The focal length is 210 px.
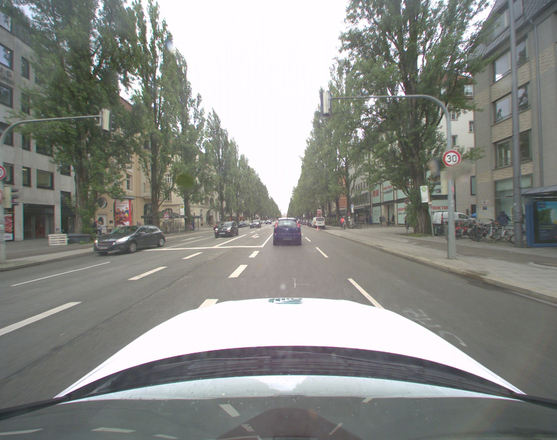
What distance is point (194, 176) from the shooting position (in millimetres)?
33407

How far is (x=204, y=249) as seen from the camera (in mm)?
11255

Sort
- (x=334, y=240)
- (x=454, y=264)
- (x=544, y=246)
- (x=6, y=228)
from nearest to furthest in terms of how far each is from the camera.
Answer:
(x=454, y=264) < (x=544, y=246) < (x=334, y=240) < (x=6, y=228)

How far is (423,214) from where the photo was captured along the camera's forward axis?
1535 centimetres

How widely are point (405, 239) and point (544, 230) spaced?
5935 millimetres

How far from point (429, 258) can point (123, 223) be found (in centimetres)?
2518

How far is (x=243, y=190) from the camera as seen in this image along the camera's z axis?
71351 mm

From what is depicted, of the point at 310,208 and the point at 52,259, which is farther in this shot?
the point at 310,208

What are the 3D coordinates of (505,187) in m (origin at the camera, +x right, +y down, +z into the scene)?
(18.15, -2.54, 16.33)

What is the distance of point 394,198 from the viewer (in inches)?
1294

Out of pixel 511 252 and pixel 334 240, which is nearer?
pixel 511 252

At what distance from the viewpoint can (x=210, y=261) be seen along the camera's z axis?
25.5 ft

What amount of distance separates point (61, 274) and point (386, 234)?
1958cm

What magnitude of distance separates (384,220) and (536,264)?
25578mm

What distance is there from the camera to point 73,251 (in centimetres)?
1208

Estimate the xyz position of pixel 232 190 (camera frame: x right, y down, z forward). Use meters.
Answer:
(-11.75, -7.30, 53.59)

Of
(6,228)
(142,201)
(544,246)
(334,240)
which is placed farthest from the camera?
(142,201)

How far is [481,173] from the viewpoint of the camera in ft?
59.2

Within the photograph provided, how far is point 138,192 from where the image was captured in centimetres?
3414

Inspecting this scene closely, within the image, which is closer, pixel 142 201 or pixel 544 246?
pixel 544 246

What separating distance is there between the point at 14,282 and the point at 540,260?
52.2ft

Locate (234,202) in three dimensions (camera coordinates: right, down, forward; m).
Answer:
(-13.96, -5.43, 66.68)

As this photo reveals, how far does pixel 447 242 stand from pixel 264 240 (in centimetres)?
1106
